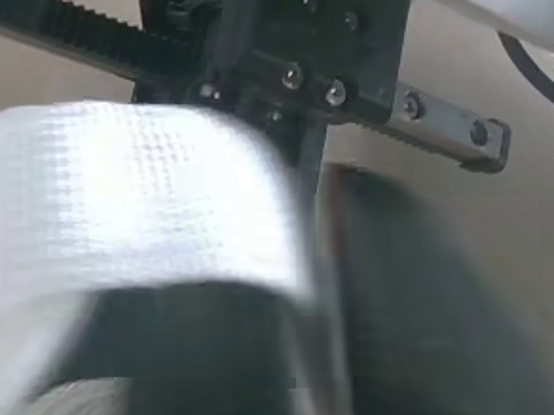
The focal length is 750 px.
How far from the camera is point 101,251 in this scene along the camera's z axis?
0.222ft

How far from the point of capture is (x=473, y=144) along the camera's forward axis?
170 millimetres

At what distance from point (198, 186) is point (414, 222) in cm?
2.7

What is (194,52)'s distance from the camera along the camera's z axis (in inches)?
5.92

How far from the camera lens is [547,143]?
315 mm

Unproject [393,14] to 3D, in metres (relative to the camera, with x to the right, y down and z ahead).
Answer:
(0.022, -0.037, 0.141)

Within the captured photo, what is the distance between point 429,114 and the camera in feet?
0.53

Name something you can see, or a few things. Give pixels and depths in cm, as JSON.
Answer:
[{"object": "white strap", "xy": [86, 203], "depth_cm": 6.9}]

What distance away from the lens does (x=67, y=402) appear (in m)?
0.07

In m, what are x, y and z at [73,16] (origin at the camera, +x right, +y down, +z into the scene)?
(-0.040, -0.038, 0.143)

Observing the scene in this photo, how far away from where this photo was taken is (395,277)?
0.07m

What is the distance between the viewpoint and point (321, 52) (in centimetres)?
13.3
